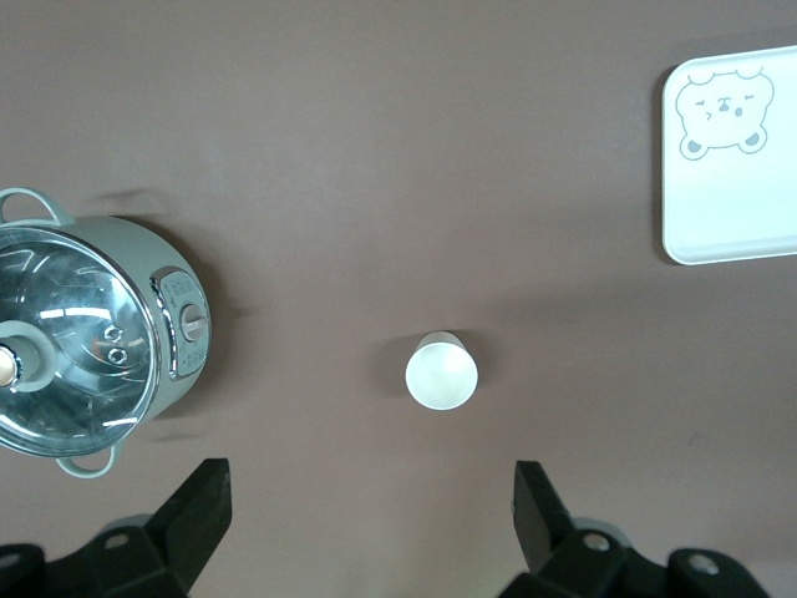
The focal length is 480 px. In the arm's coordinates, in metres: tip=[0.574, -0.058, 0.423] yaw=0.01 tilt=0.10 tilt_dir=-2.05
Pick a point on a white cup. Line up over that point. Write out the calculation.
White cup: pixel (441, 376)
Spot straight below the gripper: (411, 292)
Error right in the picture ≈ 0.033 m
Error up in the picture ≈ -0.077 m
Picture right, in the arm's axes = (cos(yaw), sin(yaw)) = (cos(0.01), sin(0.01)) = (1.000, 0.010)
Picture up, in the arm's axes = (-sin(yaw), cos(yaw)) = (-0.010, 1.000)
Move = error right × picture right + error up × picture up = 0.033 × (1.000, 0.010) + (-0.077) × (-0.010, 1.000) = (0.034, -0.077) m
Target = tip + move = (0.574, -0.058) + (0.034, -0.077) = (0.608, -0.135) m
Distance to move = √(0.034² + (-0.077)²) = 0.084 m
Lined up to begin with (within 0.02 m)? 0.084 ≥ 0.02, so no
